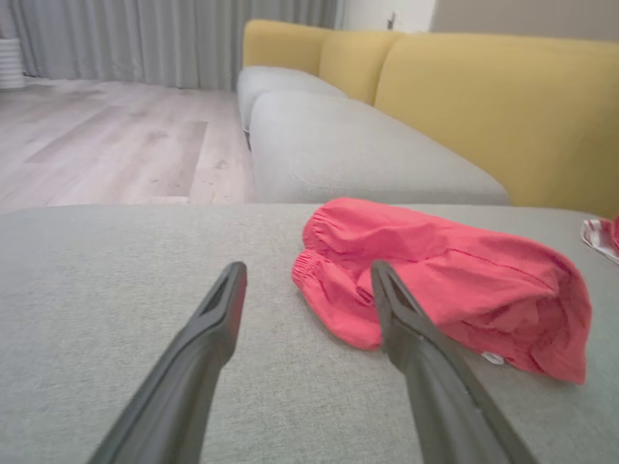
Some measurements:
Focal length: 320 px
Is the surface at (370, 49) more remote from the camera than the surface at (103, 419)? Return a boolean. true
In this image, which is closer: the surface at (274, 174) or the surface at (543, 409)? the surface at (543, 409)
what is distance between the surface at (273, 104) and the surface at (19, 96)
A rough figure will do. 2.3 m
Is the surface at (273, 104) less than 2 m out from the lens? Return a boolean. true
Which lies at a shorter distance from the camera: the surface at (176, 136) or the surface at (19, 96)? the surface at (176, 136)
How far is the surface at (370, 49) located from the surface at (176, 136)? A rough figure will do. 1.2 m
